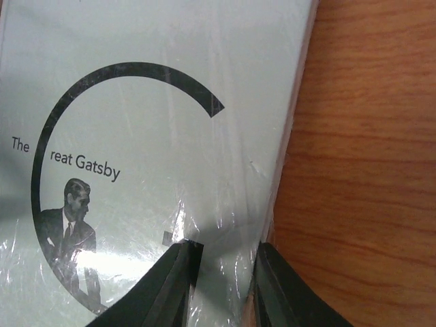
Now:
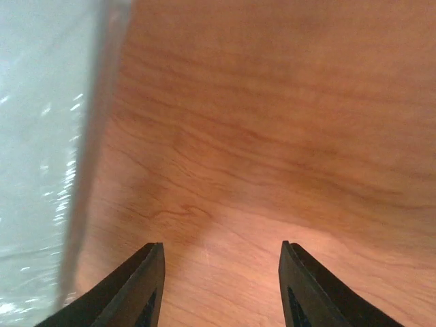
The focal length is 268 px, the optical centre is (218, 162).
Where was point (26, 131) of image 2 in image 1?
out of view
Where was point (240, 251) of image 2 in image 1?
out of view
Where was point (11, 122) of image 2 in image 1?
out of view
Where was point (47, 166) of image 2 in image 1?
out of view
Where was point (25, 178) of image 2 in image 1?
out of view
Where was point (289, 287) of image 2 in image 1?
on the gripper
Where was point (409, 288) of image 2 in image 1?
out of view
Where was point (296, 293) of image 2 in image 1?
on the gripper
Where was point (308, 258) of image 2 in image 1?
on the gripper
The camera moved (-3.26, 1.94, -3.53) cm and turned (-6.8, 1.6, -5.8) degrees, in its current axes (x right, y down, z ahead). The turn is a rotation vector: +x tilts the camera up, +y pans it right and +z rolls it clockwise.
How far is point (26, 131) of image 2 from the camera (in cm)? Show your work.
Match in image 1: out of view, so can't triangulate
Depth by eye ≈ 20.8 cm
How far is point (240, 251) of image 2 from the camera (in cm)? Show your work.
Match in image 1: out of view, so can't triangulate
Depth by eye ≈ 15.4 cm
